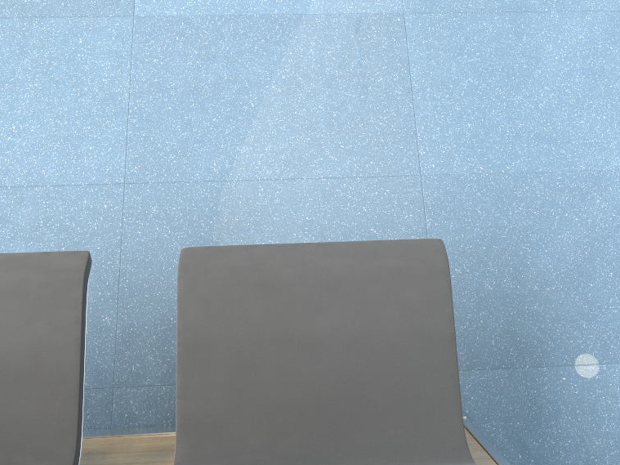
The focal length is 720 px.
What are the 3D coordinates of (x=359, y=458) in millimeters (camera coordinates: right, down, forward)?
(82, 372, 1208)

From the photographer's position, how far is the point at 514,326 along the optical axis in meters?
1.70

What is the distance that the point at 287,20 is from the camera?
197 cm

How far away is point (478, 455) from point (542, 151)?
0.86 metres

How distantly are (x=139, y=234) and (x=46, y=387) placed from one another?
22.4 inches

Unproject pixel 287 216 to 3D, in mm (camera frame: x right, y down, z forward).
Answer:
(-54, -40, 1782)

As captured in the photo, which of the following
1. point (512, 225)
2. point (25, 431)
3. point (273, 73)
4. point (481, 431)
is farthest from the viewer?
point (273, 73)

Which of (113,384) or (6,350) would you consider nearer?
(6,350)

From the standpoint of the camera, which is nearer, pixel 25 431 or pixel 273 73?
pixel 25 431

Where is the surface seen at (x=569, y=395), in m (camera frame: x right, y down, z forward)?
(0.60, 0.37, 1.65)

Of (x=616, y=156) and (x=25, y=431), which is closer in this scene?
(x=25, y=431)

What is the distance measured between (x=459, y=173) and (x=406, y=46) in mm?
396

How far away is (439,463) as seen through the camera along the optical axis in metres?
1.18

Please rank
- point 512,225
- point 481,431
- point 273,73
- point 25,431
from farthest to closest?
point 273,73 → point 512,225 → point 481,431 → point 25,431

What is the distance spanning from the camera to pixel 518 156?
1849mm

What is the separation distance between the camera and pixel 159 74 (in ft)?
6.25

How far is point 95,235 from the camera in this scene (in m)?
1.76

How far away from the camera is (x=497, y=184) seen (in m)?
1.82

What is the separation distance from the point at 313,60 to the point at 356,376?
0.97 metres

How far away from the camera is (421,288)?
1304mm

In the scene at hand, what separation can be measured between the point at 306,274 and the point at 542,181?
2.69ft

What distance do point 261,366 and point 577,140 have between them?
1095 mm

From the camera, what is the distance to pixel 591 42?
6.46 ft
